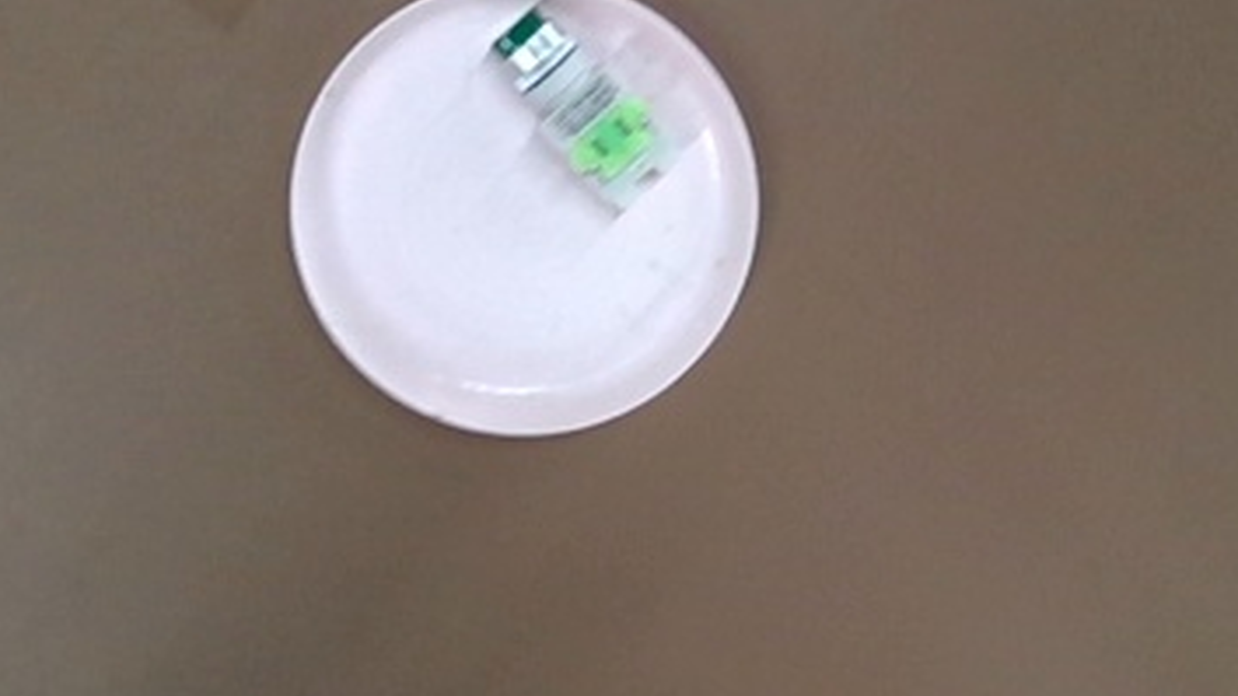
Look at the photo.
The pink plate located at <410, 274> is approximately 0.186 m in width.
